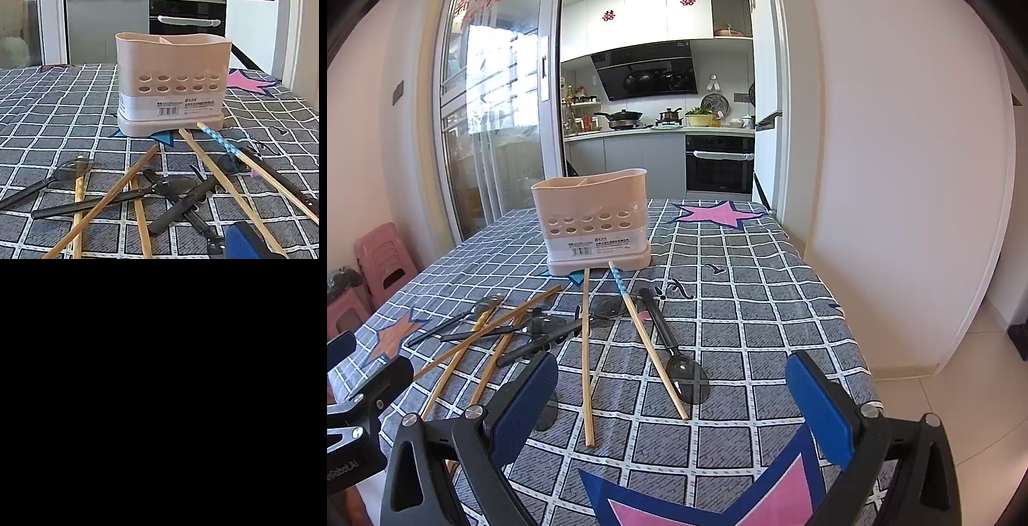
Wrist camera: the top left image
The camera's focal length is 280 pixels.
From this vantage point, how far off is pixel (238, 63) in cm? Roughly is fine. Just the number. 124
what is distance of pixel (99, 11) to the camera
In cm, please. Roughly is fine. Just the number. 200
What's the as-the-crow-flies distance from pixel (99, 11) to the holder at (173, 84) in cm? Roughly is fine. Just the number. 189
